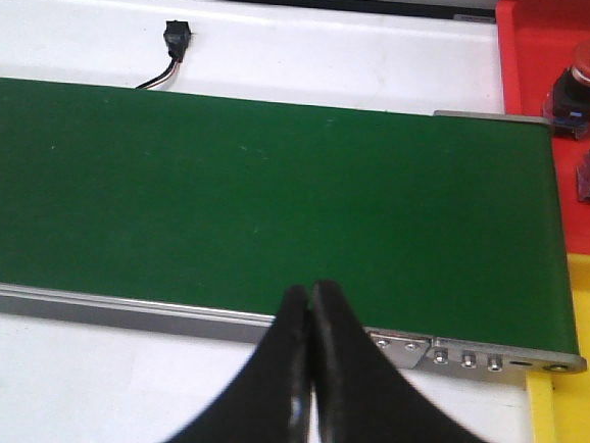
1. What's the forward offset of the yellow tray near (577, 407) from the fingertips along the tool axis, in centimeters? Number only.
13.9
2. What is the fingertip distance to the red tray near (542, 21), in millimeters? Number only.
433
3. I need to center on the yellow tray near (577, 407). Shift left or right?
right
